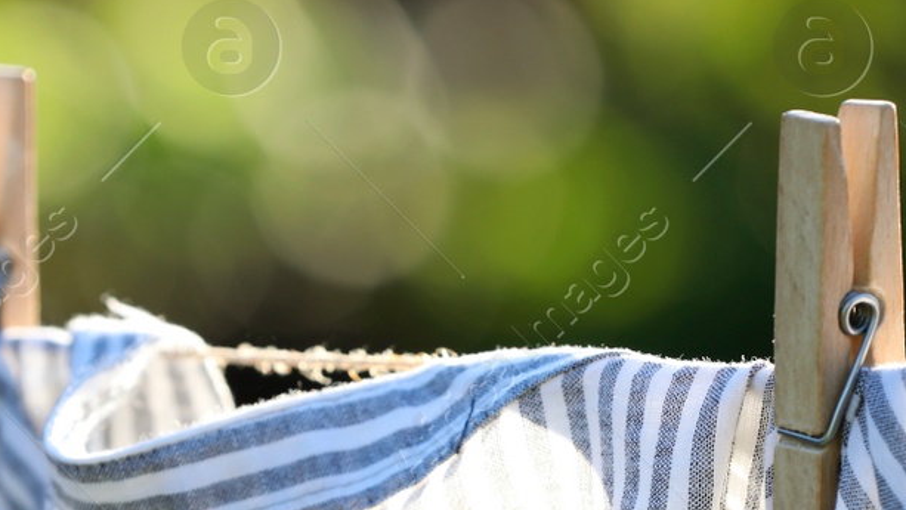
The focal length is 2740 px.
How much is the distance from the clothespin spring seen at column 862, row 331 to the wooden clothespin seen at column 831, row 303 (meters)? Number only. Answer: 0.008
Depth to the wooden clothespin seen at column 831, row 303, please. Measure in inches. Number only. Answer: 16.1
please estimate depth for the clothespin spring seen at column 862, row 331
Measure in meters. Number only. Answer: 0.415
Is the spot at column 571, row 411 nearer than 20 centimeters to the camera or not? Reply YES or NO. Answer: NO
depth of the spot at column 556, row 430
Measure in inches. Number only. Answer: 17.7
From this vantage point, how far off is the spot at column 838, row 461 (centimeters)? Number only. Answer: 41.6
